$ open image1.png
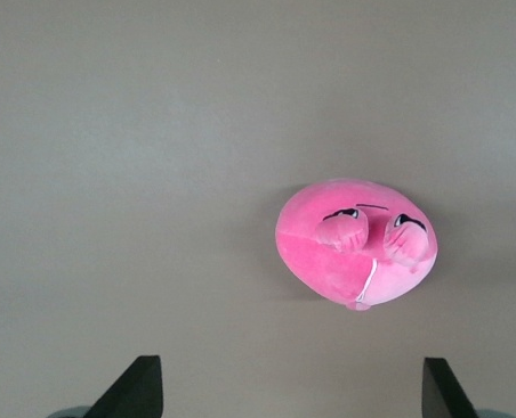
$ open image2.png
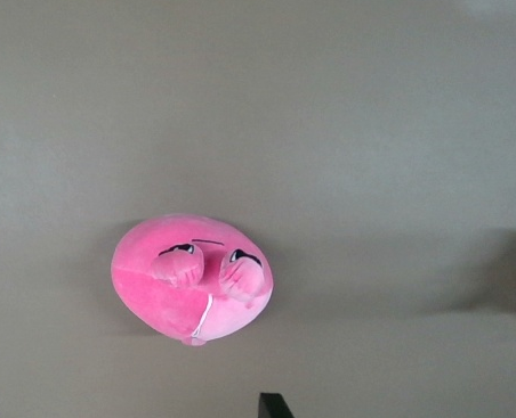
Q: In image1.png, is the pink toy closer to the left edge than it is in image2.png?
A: no
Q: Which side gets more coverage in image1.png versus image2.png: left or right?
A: left
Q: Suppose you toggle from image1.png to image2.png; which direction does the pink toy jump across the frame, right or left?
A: left
